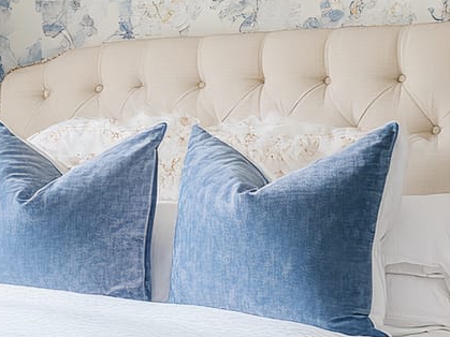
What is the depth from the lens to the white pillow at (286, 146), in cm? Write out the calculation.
Opposite edges: (211, 132), (360, 136)
Physical size across the line of sight ≈ 34.3 cm
Apparent size = √((360 - 211)² + (136 - 132)²) = 149 px
Focal length ≈ 1360 px
Depth = focal length · physical size / apparent size = 1360 · 34.3 / 149 = 313.1 cm
